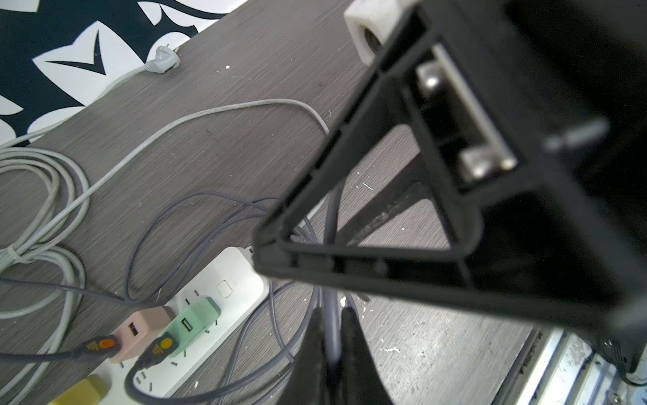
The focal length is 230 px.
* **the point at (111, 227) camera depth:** 0.319 m
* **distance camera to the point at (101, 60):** 0.391 m
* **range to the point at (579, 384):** 0.266 m
